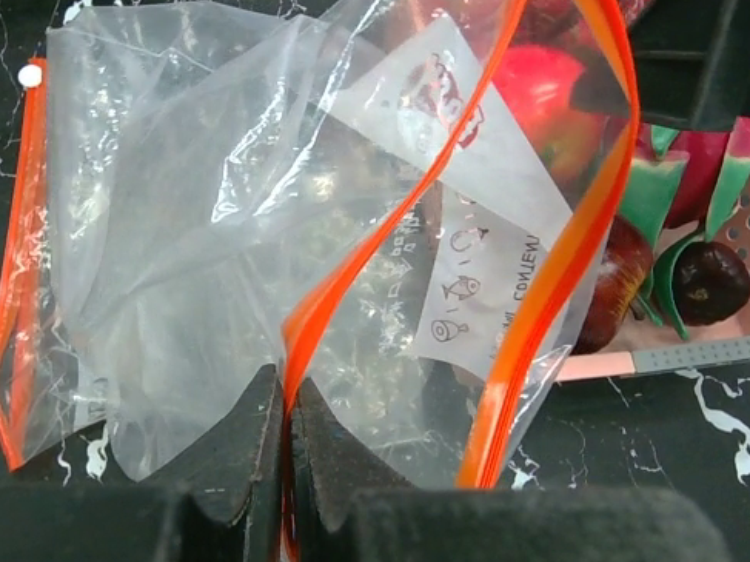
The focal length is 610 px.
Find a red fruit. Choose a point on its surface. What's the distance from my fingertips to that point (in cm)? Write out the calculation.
Where the fingertips would meet: pixel (286, 384), depth ≈ 14.9 cm
Red fruit: pixel (629, 257), depth ≈ 27.0 cm
Forward = object depth − fingertip depth = 27.0 − 14.9 = 12.1 cm
Right of the fingertips ≈ 15.3 cm
Down from the fingertips ≈ -4.1 cm
Distance = √(forward² + right² + down²) = √(12.1² + 15.3² + (-4.1)²) = 19.9 cm
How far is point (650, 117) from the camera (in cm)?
22.3
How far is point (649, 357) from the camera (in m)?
0.286
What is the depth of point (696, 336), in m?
0.369
